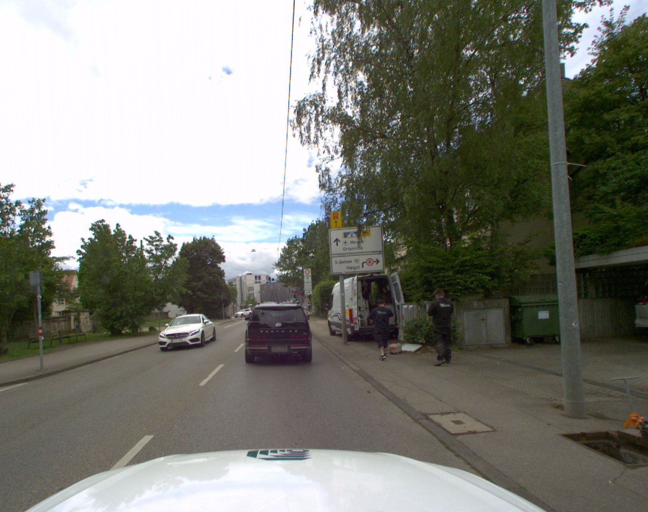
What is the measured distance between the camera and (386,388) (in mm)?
6900

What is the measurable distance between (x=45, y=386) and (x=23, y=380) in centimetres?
157

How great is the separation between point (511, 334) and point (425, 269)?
3.04 meters

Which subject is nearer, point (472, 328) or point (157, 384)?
point (157, 384)

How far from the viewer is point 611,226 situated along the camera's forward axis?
455 inches

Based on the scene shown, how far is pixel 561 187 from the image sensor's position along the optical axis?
5.29 metres

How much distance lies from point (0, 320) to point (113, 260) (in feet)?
30.1

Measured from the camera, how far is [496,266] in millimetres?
11895

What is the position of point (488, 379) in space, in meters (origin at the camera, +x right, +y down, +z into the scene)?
(2.99, 2.27, 7.29)

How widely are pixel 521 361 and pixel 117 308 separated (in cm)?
2189

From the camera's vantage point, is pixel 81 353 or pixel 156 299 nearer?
pixel 81 353

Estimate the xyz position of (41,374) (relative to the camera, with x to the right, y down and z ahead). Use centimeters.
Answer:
(-779, 319, 928)

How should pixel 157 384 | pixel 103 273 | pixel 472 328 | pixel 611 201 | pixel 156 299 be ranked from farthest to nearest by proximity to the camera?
pixel 156 299 → pixel 103 273 → pixel 611 201 → pixel 472 328 → pixel 157 384

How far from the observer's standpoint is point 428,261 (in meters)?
11.9

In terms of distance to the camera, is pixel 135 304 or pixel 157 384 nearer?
pixel 157 384

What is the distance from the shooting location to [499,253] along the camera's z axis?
12005mm

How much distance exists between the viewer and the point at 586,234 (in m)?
12.7

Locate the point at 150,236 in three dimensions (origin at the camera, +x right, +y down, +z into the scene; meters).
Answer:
(-12.30, -1.38, 25.90)

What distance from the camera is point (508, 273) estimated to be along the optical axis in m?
12.3

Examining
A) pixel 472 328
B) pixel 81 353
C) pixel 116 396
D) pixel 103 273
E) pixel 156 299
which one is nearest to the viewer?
pixel 116 396

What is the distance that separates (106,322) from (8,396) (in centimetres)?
1697

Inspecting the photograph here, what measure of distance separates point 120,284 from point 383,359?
1901 cm

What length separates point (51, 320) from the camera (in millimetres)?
25893
